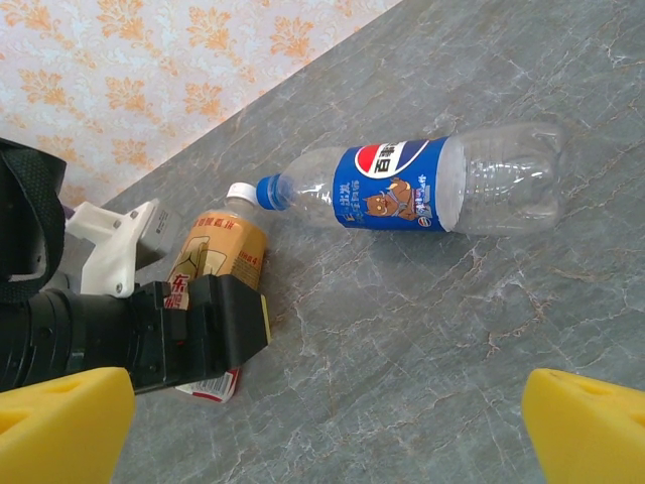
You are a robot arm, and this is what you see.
the bottle seen at x=480, y=182 along-axis offset from the gripper tips: 142 millimetres.
the bottle seen at x=480, y=182 left-right relation to gripper: Right.
the label seen at x=384, y=182 lateral offset from jaws: Right by 37 millimetres.
